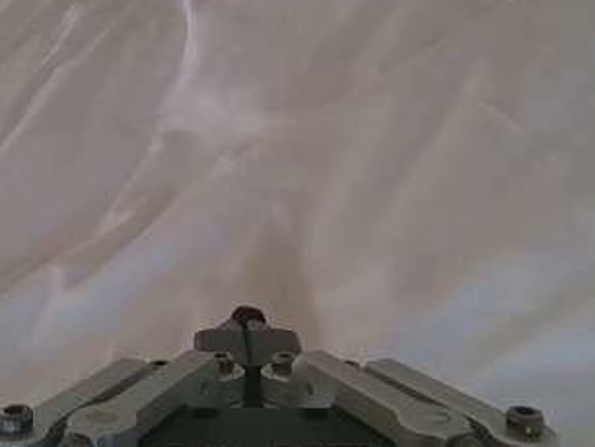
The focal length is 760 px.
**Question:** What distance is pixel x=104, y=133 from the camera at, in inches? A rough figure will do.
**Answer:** 20 inches

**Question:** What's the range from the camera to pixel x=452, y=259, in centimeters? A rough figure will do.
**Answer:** 28 centimeters

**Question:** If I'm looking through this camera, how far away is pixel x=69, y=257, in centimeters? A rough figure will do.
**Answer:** 39 centimeters

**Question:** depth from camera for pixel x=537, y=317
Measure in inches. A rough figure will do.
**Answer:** 10 inches

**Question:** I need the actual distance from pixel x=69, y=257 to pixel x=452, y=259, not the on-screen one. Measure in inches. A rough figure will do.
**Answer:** 8 inches

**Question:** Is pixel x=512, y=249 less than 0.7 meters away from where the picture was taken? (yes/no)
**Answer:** yes

